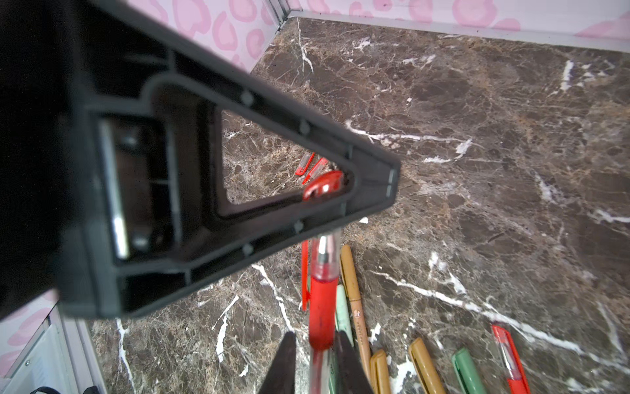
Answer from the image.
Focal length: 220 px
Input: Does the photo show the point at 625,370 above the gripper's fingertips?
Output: No.
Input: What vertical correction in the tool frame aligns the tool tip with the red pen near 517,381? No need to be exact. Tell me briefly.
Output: Move 119 mm down.
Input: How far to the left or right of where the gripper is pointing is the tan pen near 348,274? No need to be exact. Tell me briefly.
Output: Looks like 41 mm right.
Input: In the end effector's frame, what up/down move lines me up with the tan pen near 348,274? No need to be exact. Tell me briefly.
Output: Move the gripper 99 mm down.
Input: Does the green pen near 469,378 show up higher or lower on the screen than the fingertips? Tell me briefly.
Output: The green pen near 469,378 is lower in the photo.
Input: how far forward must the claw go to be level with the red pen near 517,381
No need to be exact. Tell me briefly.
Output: 38 mm along the approach axis.
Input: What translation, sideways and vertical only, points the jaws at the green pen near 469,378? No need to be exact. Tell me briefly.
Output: 135 mm right and 128 mm down should do it.
